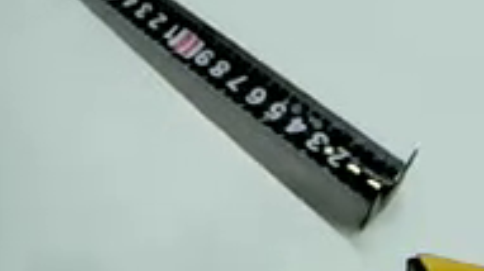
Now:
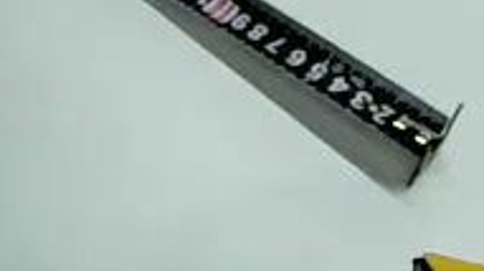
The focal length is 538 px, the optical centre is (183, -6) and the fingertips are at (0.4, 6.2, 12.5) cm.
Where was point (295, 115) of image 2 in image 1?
[253, 154]
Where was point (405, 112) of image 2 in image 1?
[359, 155]
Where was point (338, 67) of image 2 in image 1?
[296, 107]
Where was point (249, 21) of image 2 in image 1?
[212, 57]
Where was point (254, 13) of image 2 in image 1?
[218, 49]
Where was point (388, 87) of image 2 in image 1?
[345, 129]
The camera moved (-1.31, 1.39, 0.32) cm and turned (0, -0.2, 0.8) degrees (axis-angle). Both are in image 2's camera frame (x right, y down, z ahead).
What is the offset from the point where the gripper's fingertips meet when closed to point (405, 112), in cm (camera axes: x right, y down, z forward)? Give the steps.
In image 1: (359, 155)
Lens distortion: too large to triangulate
Estimated depth ≈ 16.5 cm
Right of the camera ≈ 7.4 cm
Down from the camera ≈ 3.9 cm
Offset = (right, down, depth) - fingertips = (7.4, 3.9, 16.5) - (0.4, 6.2, 12.5) = (7.0, -2.3, 4.0) cm
Is that point where the fingertips would close? no
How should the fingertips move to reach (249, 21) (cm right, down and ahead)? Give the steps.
In image 1: (212, 57)
Lens distortion: small
Corrected for the turn = (212, 57) rotated by (0, 0.2, -0.8) degrees = (215, 57)
Disparity in y = 57 - 21 = 36 px
Pixels from centre = 57 - (-6) = 63 px
Depth = (focal length · move down - pixels from centre · move ahead) / disparity = (538 · 1.39 - 63 · 0.32) / 36 = (747.82 - 20.16) / 36 = 727.66 / 36 = 20.2 cm
Right of the camera = (x - centre x) · depth / focal length = (249 - 183) · 20.2 / 538 = 2.5 cm
Down from the camera = (y - centre y) · depth / focal length = (21 - (-6)) · 20.2 / 538 = 1.0 cm
Offset = (right, down, depth) - fingertips = (2.5, 1.0, 20.2) - (0.4, 6.2, 12.5) = (2.1, -5.2, 7.7) cm
Is that point where the fingertips would close? no
